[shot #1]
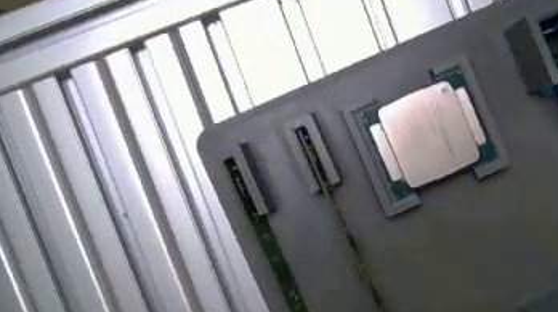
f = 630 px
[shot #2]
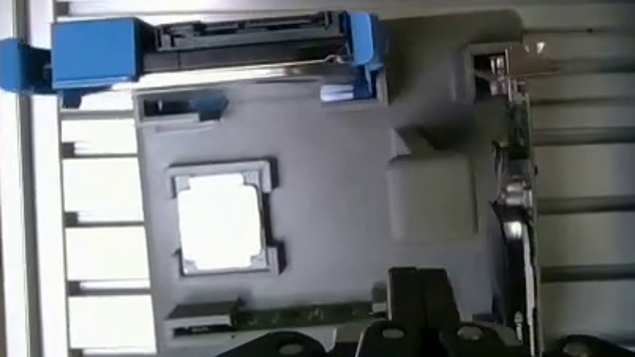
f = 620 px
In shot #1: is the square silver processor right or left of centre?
right
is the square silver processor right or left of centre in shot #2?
left
